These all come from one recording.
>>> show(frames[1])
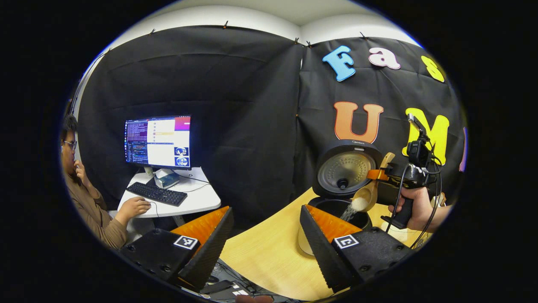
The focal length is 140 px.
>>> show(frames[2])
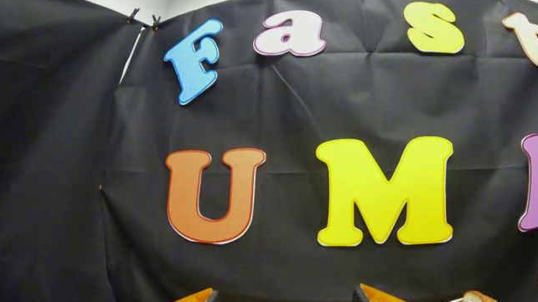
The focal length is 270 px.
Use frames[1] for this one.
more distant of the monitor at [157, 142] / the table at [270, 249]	the monitor
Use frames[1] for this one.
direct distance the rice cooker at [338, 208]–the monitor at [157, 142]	31in
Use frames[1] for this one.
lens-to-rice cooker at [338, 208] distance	16in
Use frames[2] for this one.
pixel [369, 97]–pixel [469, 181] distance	13in
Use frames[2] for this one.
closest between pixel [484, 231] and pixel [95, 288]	pixel [484, 231]
